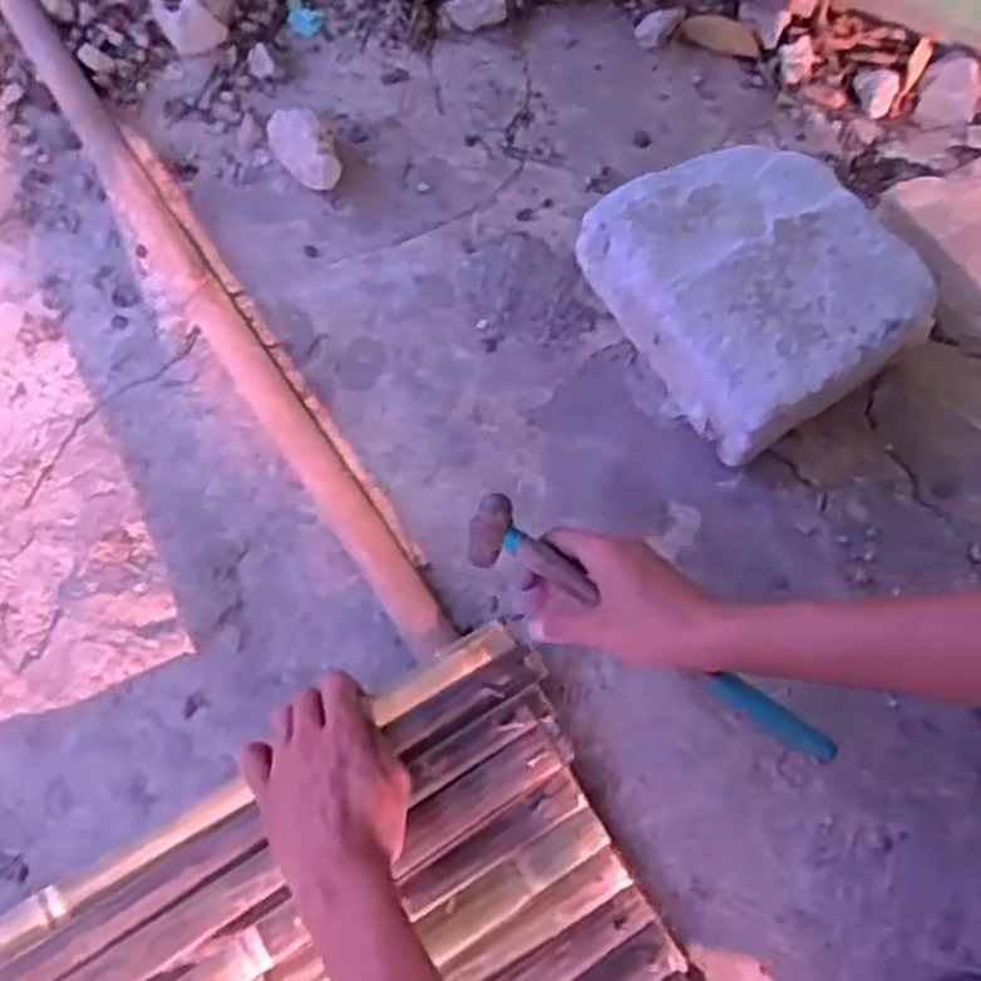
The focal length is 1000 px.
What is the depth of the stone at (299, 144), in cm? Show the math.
Edge pixels: (274, 112), (338, 181)
True size ~ 8.2 cm
Size in the image = sqrt((338 - 274)**2 + (181 - 112)**2) = 94 px
Distance from the camera = focal length * true size / size in the image = 1000 * 8.2 / 94 = 87.2 cm
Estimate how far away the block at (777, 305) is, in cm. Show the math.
Edge pixels: (649, 172), (819, 413)
True size ~ 23.3 cm
Size in the image = sqrt((819 - 649)**2 + (413 - 172)**2) = 295 px
Distance from the camera = focal length * true size / size in the image = 1000 * 23.3 / 295 = 79.0 cm
